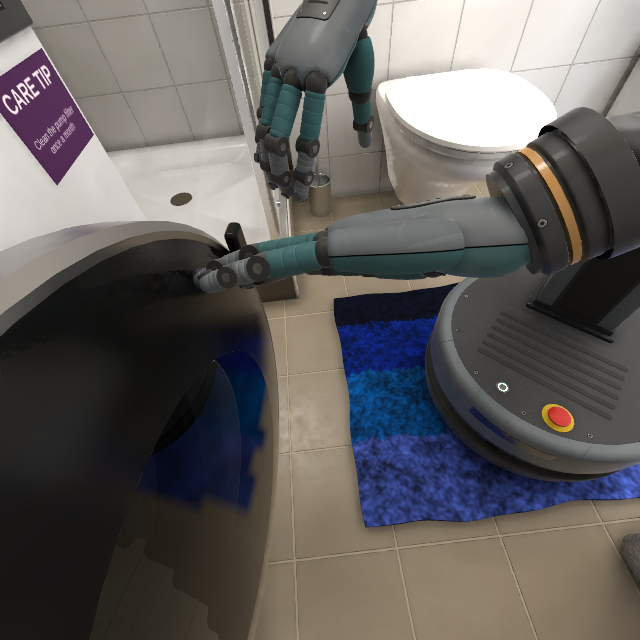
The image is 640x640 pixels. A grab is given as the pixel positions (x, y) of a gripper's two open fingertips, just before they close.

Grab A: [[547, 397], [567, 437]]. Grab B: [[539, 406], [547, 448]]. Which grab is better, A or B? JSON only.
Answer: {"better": "A", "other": "slips"}

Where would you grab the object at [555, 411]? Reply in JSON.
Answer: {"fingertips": [[550, 401], [565, 433]]}

